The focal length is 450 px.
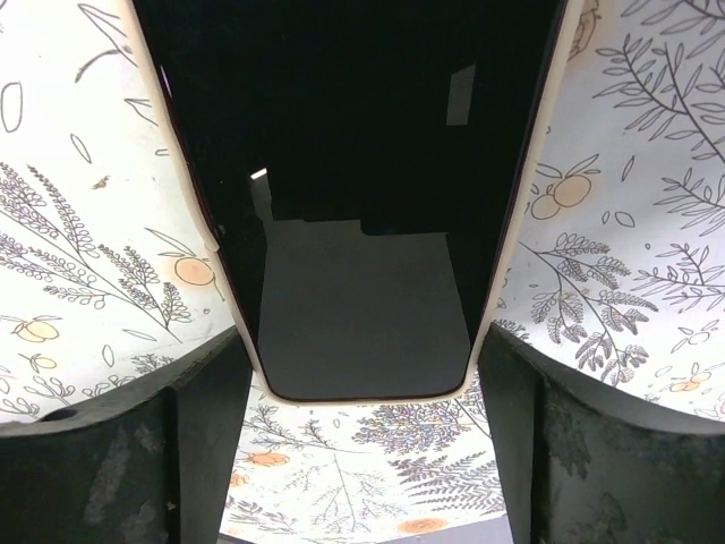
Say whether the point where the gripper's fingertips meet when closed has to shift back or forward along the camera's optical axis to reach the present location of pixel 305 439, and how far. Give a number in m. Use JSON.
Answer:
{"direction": "forward", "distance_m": 0.065}

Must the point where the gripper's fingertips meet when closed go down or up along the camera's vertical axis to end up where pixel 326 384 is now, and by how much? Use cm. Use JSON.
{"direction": "down", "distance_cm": 2.0}

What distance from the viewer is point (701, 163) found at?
11.2 cm

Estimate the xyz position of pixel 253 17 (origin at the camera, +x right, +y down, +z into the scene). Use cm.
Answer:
(-2.1, -4.7, 8.0)

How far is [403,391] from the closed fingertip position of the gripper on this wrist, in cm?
3.4

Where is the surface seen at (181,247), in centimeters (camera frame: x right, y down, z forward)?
(-5.1, -0.8, 12.1)

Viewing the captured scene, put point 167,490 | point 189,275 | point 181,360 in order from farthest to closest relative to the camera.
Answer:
point 189,275
point 181,360
point 167,490

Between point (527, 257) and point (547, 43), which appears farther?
point (527, 257)

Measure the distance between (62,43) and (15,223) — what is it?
0.053 metres

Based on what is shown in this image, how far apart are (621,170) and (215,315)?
124 mm

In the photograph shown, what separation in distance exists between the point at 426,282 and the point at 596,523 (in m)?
0.071

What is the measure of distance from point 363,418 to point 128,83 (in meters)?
0.161

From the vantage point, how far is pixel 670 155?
0.110m

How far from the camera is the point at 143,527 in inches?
3.03

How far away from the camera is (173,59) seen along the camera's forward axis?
8.4 cm

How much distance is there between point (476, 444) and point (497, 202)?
0.544ft

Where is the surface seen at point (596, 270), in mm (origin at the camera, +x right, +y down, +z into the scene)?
(73, -2, 140)

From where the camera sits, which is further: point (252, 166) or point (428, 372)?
point (428, 372)

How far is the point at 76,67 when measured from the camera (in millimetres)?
86

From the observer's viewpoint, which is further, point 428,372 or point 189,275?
point 428,372

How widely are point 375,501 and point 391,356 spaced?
0.603ft

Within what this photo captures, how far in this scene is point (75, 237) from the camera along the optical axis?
11.6 cm

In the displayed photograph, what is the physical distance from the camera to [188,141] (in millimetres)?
95

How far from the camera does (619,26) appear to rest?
0.087 metres

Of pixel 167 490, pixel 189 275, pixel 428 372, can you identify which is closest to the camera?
pixel 167 490

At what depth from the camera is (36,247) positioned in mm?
117

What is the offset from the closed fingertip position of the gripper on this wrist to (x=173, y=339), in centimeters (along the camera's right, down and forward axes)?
(-6.4, 0.2, 0.1)
